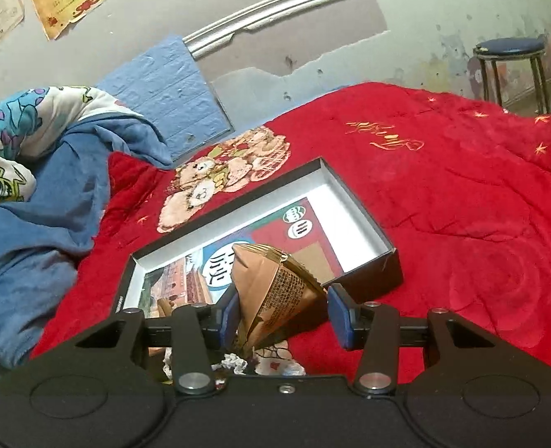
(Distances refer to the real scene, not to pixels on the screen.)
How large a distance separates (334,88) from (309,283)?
950mm

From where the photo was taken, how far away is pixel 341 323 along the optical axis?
0.350ft

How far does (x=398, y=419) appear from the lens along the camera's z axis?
0.145 ft

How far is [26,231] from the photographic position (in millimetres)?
484

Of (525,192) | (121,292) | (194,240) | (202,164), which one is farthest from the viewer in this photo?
(202,164)

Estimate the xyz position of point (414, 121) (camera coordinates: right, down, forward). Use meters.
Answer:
(0.233, -0.173, 0.462)

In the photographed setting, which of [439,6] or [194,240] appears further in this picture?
[439,6]

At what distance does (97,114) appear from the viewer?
73.9 centimetres

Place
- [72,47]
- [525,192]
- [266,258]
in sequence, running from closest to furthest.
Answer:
[266,258] < [525,192] < [72,47]

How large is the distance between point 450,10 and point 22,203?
5.461 feet

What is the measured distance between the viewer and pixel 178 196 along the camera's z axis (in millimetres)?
637

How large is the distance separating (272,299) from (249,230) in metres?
0.273

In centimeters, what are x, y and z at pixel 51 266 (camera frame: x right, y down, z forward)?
(-45.5, 8.8, 50.1)

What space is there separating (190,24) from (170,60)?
14.3 centimetres

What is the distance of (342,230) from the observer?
32.6 cm

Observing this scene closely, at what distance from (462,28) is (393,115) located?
3.379 feet

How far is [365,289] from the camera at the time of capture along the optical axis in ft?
0.770

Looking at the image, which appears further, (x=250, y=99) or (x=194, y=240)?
(x=250, y=99)

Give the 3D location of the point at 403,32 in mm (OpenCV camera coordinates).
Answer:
(501, -758, 973)

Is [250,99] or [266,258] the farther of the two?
[250,99]

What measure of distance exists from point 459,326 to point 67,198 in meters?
0.817

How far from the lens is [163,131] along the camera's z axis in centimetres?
101.0

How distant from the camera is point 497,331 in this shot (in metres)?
0.163
